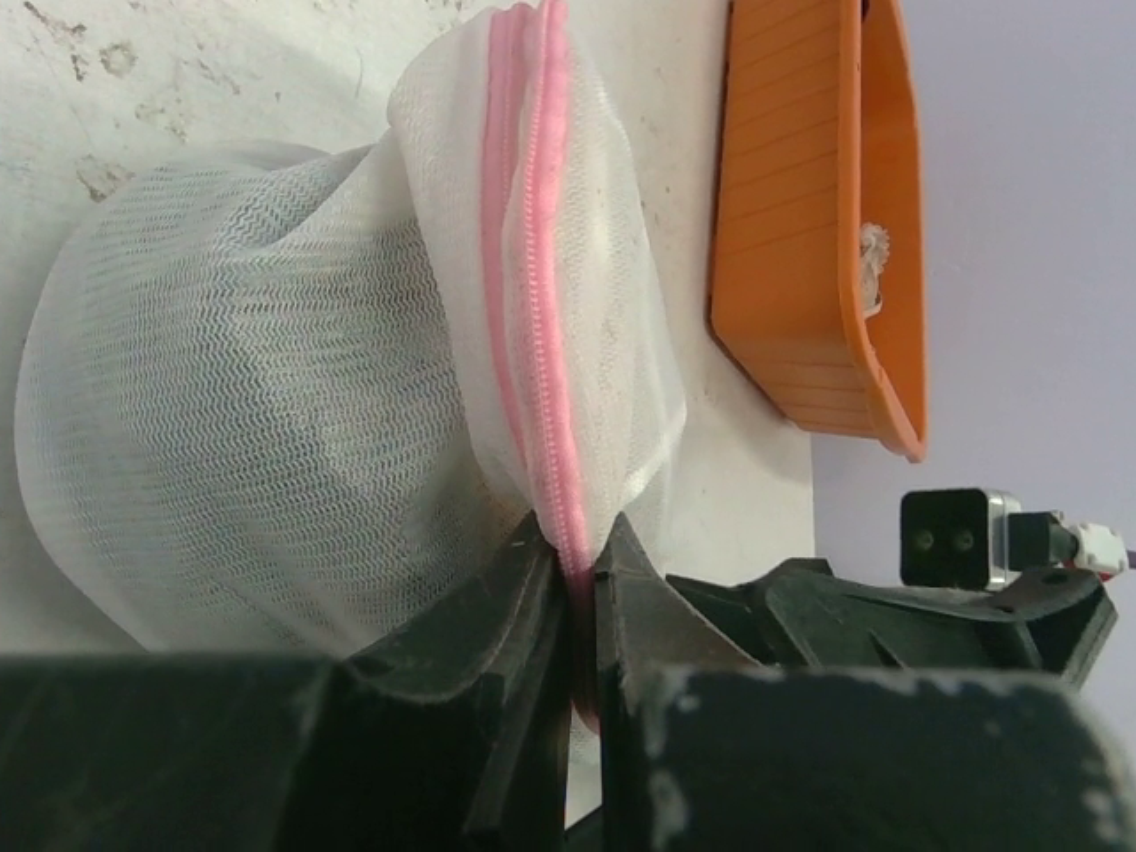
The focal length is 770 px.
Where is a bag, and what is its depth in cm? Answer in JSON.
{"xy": [348, 359], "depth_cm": 12.4}
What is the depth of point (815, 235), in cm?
46.4
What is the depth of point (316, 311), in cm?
12.3
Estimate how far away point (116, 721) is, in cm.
3.2
